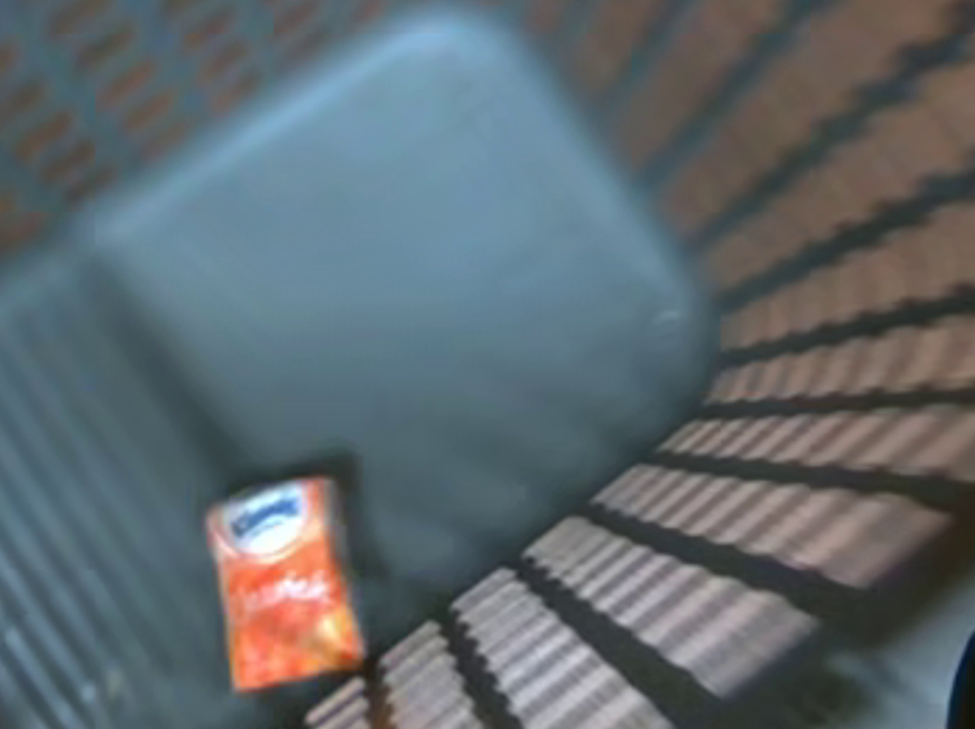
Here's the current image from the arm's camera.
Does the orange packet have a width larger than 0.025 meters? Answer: yes
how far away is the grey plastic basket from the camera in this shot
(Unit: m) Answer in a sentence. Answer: The grey plastic basket sits about 0.267 meters away.
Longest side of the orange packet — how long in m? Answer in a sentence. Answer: That's around 0.077 meters.
